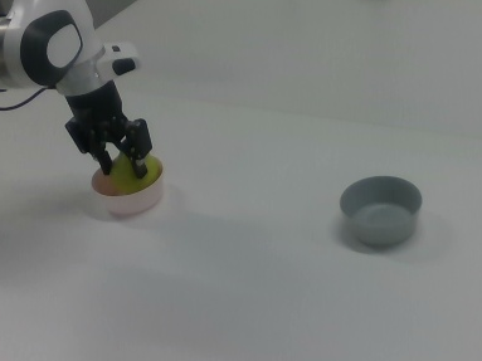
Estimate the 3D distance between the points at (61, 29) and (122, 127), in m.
0.208
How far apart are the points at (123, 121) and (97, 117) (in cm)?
4.4
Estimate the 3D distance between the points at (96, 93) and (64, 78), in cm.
5.3
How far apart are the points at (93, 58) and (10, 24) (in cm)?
13.8
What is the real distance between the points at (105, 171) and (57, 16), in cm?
31.4
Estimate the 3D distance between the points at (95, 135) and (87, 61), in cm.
14.3
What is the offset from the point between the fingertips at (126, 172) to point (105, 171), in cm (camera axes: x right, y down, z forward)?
-3.5, -0.2, 0.4
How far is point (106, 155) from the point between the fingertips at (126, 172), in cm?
4.4
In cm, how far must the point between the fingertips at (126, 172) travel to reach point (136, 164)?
4.6
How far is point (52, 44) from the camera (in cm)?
98.5
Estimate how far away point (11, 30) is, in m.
0.973
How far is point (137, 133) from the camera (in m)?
1.149
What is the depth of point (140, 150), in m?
1.166
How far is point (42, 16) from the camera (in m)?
0.993
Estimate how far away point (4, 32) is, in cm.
97.7
